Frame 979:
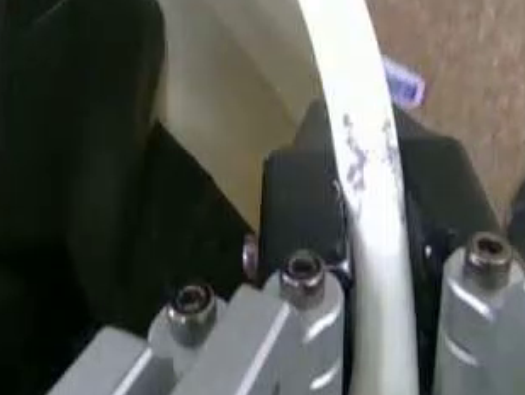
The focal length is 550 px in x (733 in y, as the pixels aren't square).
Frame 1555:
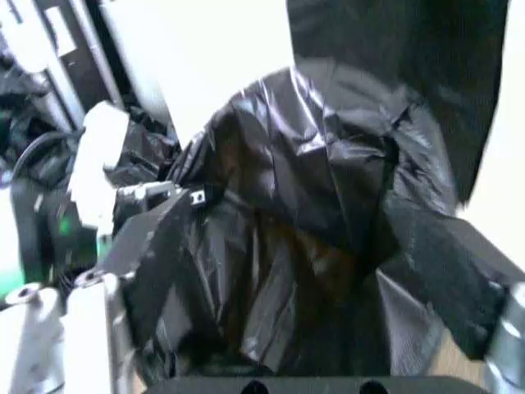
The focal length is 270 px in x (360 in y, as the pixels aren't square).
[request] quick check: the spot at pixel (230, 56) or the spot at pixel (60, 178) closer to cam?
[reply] spot at pixel (230, 56)
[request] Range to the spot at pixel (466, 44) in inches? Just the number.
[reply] 12.3
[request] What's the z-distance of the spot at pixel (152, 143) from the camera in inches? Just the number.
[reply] 35.0
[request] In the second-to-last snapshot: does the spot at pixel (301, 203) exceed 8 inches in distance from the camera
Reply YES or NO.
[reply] NO.
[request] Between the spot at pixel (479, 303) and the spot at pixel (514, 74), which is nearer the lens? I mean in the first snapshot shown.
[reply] spot at pixel (479, 303)
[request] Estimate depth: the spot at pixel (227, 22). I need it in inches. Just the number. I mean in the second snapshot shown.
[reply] 22.0
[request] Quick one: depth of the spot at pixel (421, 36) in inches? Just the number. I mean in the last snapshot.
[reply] 14.0
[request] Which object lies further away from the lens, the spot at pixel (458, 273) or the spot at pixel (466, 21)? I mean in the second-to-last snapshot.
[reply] spot at pixel (466, 21)
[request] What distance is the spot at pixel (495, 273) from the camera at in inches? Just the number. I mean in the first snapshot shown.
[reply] 3.4
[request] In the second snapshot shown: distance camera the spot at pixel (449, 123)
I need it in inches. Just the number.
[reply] 14.3
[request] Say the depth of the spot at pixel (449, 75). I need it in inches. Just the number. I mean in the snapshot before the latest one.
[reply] 16.2
